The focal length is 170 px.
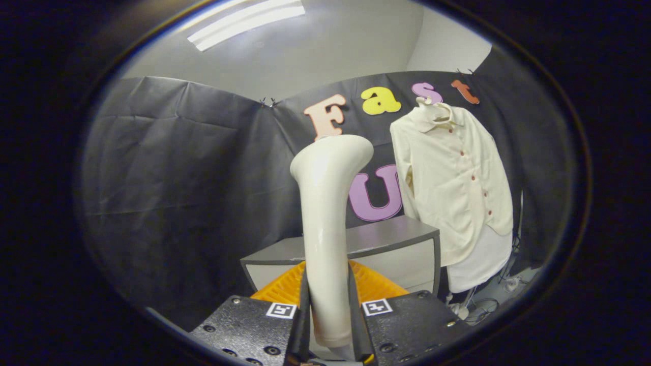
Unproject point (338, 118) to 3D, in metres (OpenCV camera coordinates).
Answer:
(0.052, -0.458, 0.855)

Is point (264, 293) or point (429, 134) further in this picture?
point (429, 134)

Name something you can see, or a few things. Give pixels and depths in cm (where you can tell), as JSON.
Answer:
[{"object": "grey cabinet", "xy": [391, 239], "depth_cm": 35.9}, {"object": "garment steamer", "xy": [326, 213], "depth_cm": 13.0}, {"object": "shirt", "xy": [453, 178], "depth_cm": 41.5}, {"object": "hanger", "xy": [432, 104]}, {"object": "orange ribbed basket", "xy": [376, 284], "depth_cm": 9.3}, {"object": "black cloth wall", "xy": [177, 178]}]

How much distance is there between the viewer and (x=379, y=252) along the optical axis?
0.328m

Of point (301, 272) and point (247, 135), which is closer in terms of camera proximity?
point (301, 272)

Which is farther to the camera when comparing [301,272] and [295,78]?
[295,78]

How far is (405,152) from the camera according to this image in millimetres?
468

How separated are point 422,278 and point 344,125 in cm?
86.7

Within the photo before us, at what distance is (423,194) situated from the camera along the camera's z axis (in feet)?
1.424

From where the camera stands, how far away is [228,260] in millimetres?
481

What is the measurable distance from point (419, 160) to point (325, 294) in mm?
489

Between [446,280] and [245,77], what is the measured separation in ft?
7.954

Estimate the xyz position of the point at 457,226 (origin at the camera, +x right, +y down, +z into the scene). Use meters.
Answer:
(0.388, 0.129, 0.385)

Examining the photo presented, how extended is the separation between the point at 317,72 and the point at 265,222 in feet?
4.666

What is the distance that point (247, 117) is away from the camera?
741mm

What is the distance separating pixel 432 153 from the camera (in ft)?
1.460

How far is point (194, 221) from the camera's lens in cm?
41.5

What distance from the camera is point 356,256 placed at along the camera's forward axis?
0.338 meters
